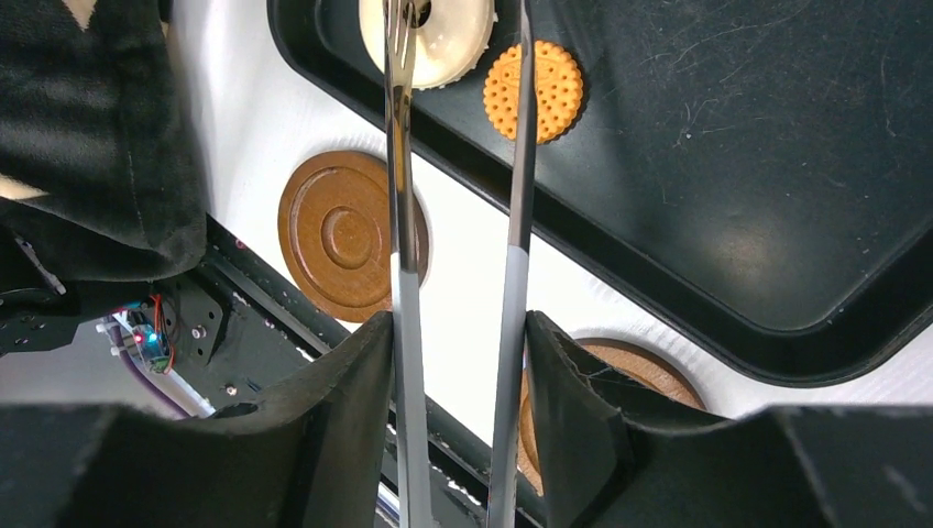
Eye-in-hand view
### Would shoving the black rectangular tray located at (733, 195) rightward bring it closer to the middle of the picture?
no

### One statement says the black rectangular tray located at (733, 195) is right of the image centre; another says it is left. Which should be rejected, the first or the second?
the second

